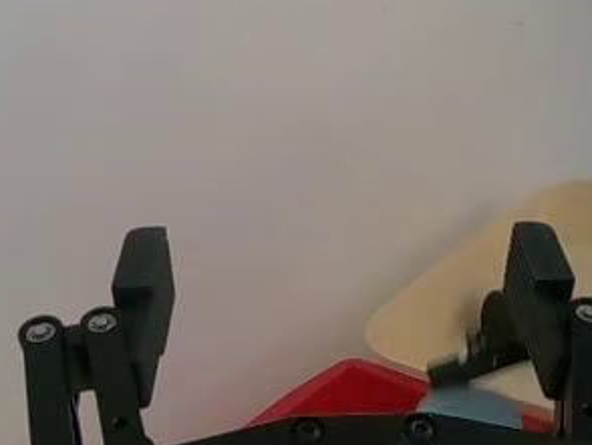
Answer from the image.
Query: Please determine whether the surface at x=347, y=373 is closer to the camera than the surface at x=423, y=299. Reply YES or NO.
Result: YES
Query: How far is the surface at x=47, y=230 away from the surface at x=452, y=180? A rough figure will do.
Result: They're about 41 centimetres apart.
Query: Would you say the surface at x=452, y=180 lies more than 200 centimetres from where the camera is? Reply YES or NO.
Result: NO
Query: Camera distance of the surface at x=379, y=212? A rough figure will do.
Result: It's 67 centimetres away.
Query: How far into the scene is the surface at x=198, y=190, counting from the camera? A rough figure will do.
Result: Approximately 52 centimetres.
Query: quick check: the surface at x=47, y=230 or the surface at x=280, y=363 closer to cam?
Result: Looks like the surface at x=47, y=230.
